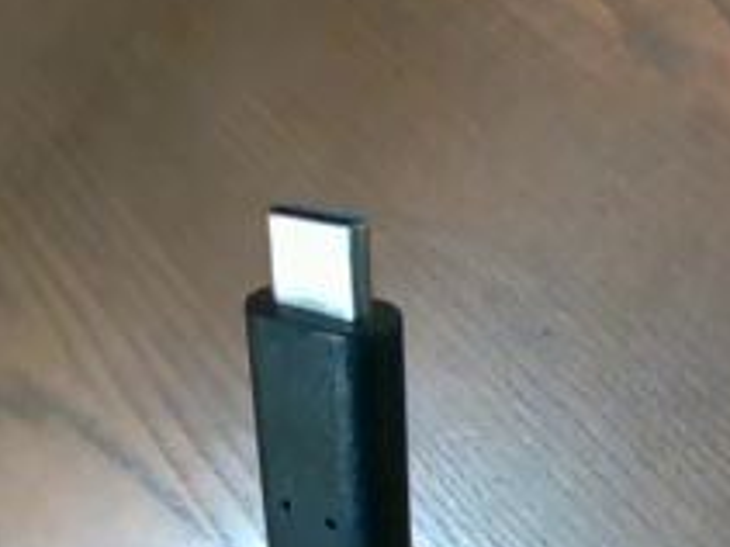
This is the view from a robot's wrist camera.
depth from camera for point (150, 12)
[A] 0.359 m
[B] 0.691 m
A
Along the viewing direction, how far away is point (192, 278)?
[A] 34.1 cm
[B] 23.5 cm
A
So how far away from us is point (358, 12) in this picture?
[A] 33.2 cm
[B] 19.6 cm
A
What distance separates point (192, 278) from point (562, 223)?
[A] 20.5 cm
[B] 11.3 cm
B
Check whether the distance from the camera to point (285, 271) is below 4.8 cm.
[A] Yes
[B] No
B
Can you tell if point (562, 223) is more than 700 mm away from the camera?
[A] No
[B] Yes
A
